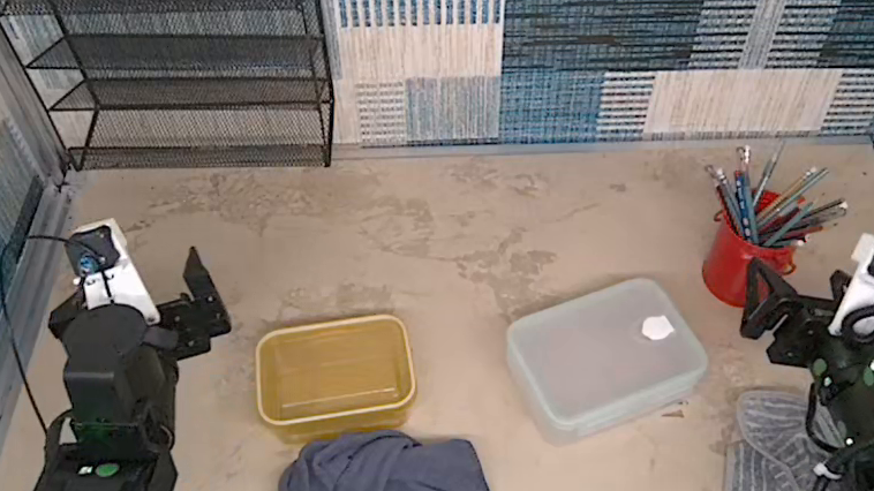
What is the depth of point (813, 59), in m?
1.174
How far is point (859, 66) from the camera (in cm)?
117.5
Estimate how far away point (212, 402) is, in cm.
100.3
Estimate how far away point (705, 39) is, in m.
1.153
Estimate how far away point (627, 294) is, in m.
0.999
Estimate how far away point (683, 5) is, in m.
1.110
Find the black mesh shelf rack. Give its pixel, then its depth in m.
(138, 35), 1.113 m
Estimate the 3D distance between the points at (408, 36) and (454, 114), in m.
0.146
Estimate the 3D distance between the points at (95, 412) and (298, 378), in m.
0.409
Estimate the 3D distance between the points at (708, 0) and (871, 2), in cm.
20.4
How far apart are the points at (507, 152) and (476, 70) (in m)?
0.139
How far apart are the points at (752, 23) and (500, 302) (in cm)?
48.9
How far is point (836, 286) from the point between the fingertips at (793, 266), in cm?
4.9
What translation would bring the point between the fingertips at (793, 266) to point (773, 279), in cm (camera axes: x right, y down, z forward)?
-4.6, 0.9, -6.9
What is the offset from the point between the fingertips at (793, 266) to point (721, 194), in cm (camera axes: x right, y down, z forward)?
-3.0, -7.7, 12.9
